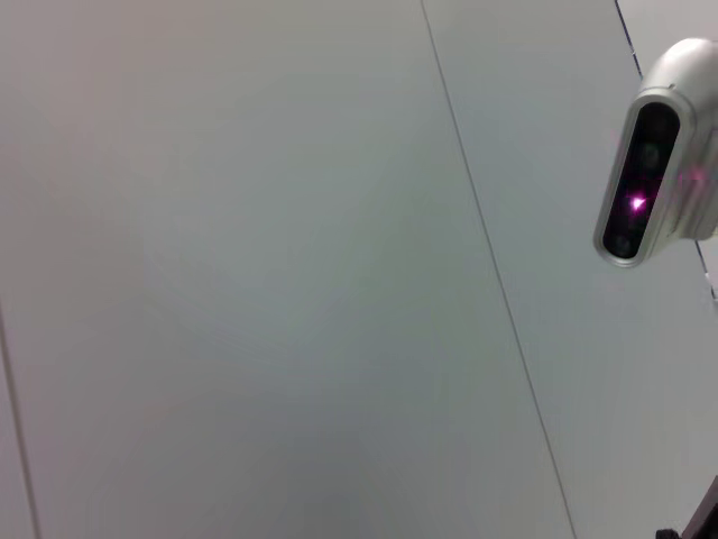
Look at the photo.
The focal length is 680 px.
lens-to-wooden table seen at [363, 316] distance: can't see any wooden table
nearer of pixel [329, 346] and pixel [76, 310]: pixel [76, 310]
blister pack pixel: no blister pack visible
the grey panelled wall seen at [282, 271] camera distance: 43 cm
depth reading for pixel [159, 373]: 37 cm
